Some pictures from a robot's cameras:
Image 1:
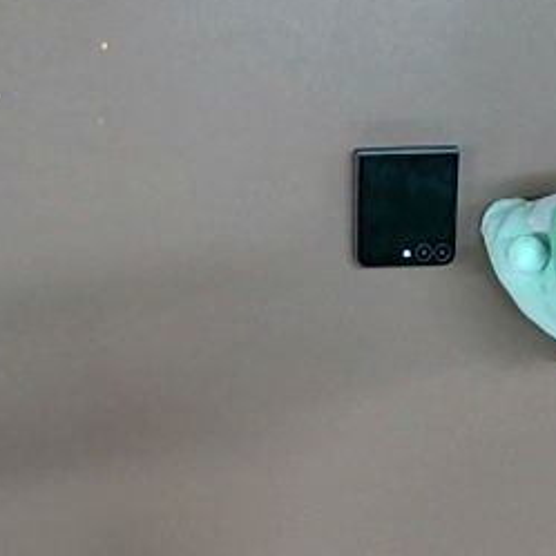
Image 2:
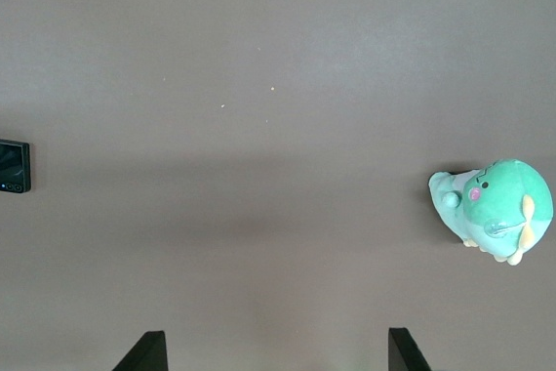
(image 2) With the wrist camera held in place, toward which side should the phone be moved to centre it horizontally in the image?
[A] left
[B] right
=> B
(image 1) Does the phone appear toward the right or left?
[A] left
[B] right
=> B
